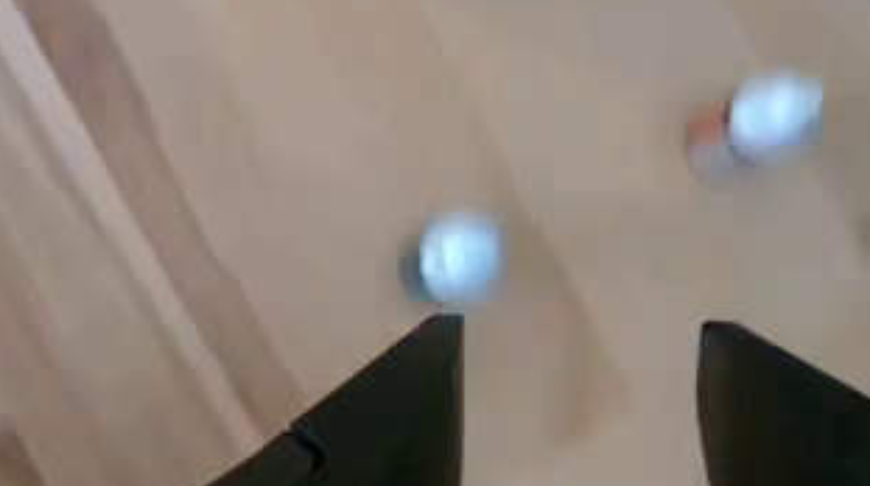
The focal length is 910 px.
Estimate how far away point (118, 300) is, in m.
0.22
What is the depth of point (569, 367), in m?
0.25
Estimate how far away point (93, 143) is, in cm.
22.1
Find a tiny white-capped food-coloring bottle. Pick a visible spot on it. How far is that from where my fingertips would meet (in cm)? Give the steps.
Where the fingertips would meet: at (600, 367), depth ≈ 11.0 cm
Tiny white-capped food-coloring bottle: at (748, 132), depth ≈ 23.3 cm
Forward = object depth − fingertip depth = 23.3 − 11.0 = 12.3 cm
Right of the fingertips ≈ 4.9 cm
Down from the fingertips ≈ -3.9 cm
Straight-line distance = √(forward² + right² + down²) = √(12.3² + 4.9² + (-3.9)²) = 13.8 cm
